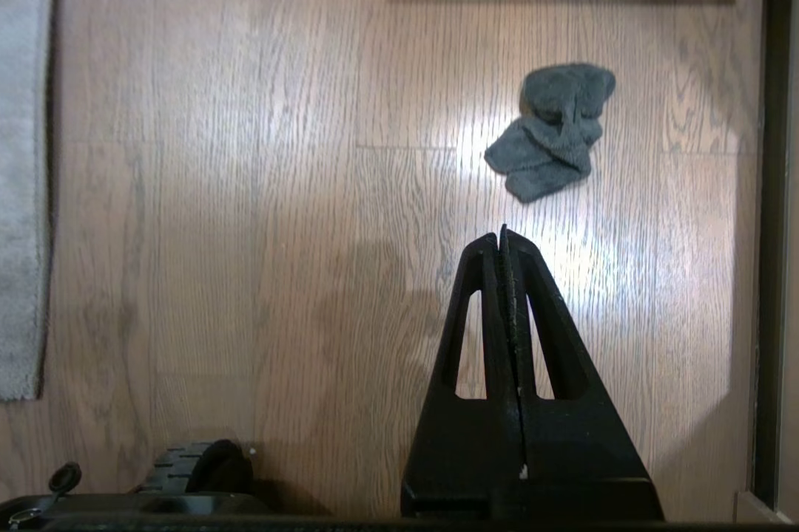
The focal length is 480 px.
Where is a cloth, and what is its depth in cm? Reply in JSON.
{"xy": [552, 128], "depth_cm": 55.5}
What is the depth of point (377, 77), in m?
0.600
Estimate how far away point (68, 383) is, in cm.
60.9
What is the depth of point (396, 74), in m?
0.599
